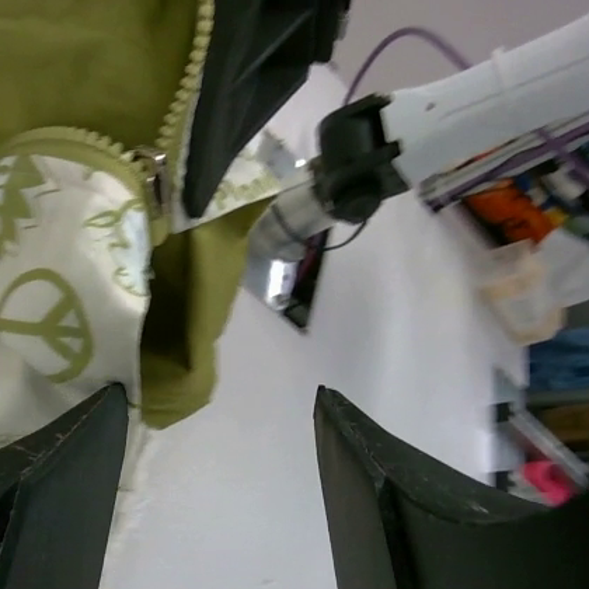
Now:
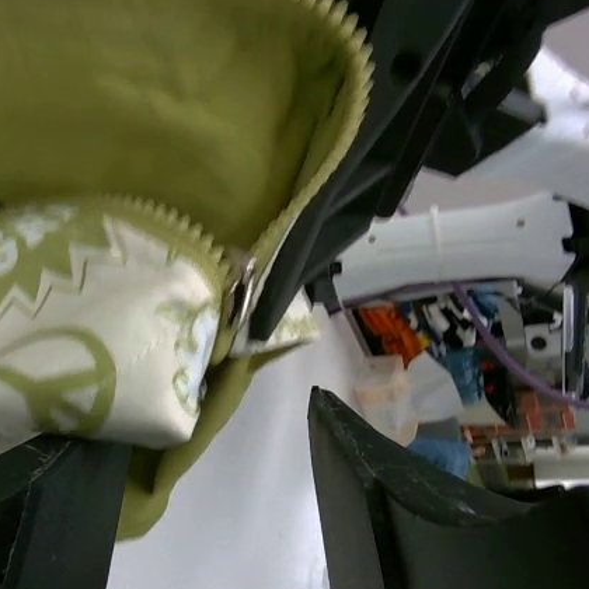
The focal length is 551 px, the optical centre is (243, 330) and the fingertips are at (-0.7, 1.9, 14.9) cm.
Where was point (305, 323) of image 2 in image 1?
[255, 186]
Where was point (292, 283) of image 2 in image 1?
[213, 159]
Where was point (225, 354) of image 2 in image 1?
[165, 235]
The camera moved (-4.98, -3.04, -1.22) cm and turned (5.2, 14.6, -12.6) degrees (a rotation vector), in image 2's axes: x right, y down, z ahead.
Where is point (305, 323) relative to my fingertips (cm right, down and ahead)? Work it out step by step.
Match in image 1: (255, 186)
Lens distortion: small
Without the rotation = (255, 186) rotated by (-5.2, -14.6, 12.6) degrees = (141, 226)
Parallax in x = 141 - 305 = -164 px
Pixels from centre = 141 - 243 = -102 px
Depth = (focal length * move right - pixels from centre * move ahead) / parallax = (551 * (-4.98) - (-102) * (-1.22)) / (-164) = (-2743.98 - 124.44) / (-164) = -2868.42 / (-164) = 17.5 cm
Right of the camera = (x - centre x) * depth / focal length = (305 - 243) * 17.5 / 551 = 2.0 cm
Down from the camera = (y - centre y) * depth / focal length = (323 - 330) * 17.5 / 551 = -0.2 cm
Offset = (right, down, depth) - fingertips = (2.0, -0.2, 17.5) - (-0.7, 1.9, 14.9) = (2.7, -2.1, 2.6) cm
Between the fingers? no
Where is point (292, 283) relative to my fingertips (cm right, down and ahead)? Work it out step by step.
Match in image 1: (213, 159)
Lens distortion: small
Without the rotation = (213, 159) rotated by (-5.2, -14.6, 12.6) degrees = (105, 189)
Parallax in x = 105 - 292 = -187 px
Pixels from centre = 105 - 243 = -138 px
Depth = (focal length * move right - pixels from centre * move ahead) / parallax = (551 * (-4.98) - (-138) * (-1.22)) / (-187) = (-2743.98 - 168.36) / (-187) = -2912.34 / (-187) = 15.6 cm
Right of the camera = (x - centre x) * depth / focal length = (292 - 243) * 15.6 / 551 = 1.4 cm
Down from the camera = (y - centre y) * depth / focal length = (283 - 330) * 15.6 / 551 = -1.3 cm
Offset = (right, down, depth) - fingertips = (1.4, -1.3, 15.6) - (-0.7, 1.9, 14.9) = (2.1, -3.2, 0.7) cm
Between the fingers? no
